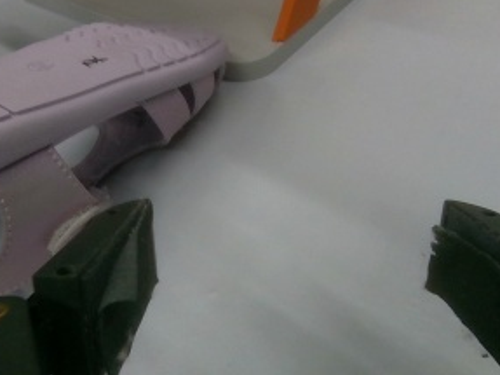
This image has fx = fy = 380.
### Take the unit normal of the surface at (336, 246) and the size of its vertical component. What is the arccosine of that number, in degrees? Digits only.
0

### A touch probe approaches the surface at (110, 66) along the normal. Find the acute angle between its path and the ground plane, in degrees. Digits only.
76

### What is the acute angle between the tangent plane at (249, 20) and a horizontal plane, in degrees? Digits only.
1

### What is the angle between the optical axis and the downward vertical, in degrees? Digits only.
38

